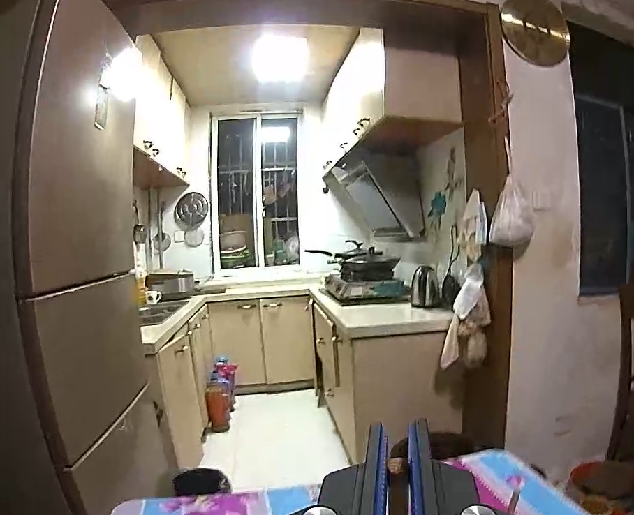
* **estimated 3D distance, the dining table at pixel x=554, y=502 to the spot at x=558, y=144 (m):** 1.42
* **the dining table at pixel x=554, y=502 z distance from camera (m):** 0.54
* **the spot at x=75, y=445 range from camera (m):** 0.73
